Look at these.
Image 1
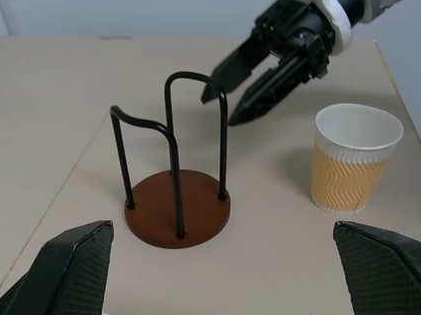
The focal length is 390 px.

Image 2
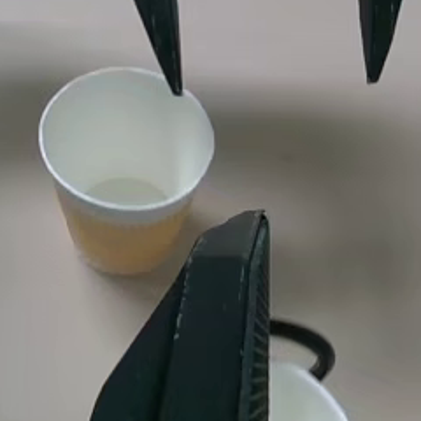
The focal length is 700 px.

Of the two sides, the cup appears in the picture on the left.
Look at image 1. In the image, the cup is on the right.
